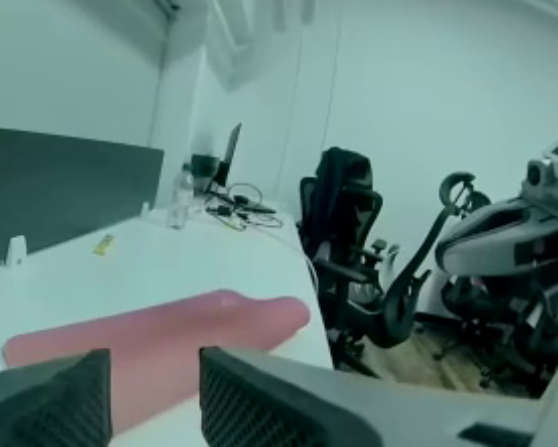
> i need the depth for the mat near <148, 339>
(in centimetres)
36.2 cm
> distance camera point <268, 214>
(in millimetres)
1744 mm
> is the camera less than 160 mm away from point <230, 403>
yes
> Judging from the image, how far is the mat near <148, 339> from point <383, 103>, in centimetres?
257.6 cm
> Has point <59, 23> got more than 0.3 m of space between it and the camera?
yes
